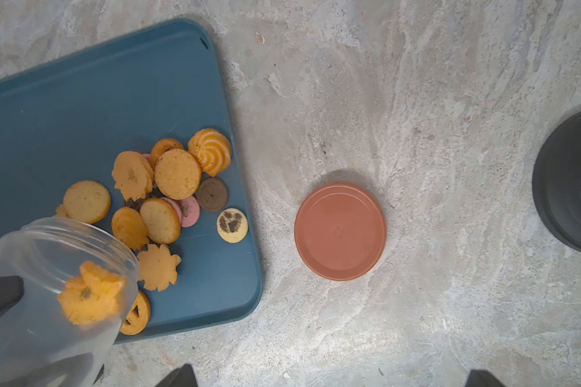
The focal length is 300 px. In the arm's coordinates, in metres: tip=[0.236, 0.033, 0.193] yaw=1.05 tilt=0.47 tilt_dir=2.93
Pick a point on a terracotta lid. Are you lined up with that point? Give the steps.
Terracotta lid: at (340, 224)
Spot straight below the gripper: (359, 272)
Error right in the image ~ -0.017 m
Error up in the image ~ 0.040 m
Image right, in the arm's axes = (cos(yaw), sin(yaw)) = (cos(1.05), sin(1.05)) = (0.498, 0.867)
Image up, in the arm's axes = (-sin(yaw), cos(yaw)) = (-0.867, 0.498)
Move = error right * image right + error up * image up = -0.017 * (0.498, 0.867) + 0.040 * (-0.867, 0.498) = (-0.043, 0.005) m
Goal = tip + move = (0.236, 0.033) + (-0.043, 0.005) = (0.193, 0.038) m
Length of the move = sqrt((-0.043)**2 + 0.005**2) = 0.043 m
Lined up (within 0.02 m)? 0.043 >= 0.02, so no
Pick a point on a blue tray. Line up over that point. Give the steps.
Blue tray: at (38, 132)
Spot straight below the gripper: (359, 272)
Error right in the image ~ -0.339 m
Error up in the image ~ 0.125 m
Image right, in the arm's axes = (cos(yaw), sin(yaw)) = (cos(1.05), sin(1.05)) = (0.498, 0.867)
Image up, in the arm's axes = (-sin(yaw), cos(yaw)) = (-0.867, 0.498)
Move = error right * image right + error up * image up = -0.339 * (0.498, 0.867) + 0.125 * (-0.867, 0.498) = (-0.277, -0.232) m
Goal = tip + move = (0.236, 0.033) + (-0.277, -0.232) = (-0.041, -0.199) m
Length of the move = sqrt((-0.277)**2 + (-0.232)**2) = 0.361 m
Lined up to begin with (within 0.02 m)? 0.361 >= 0.02, so no
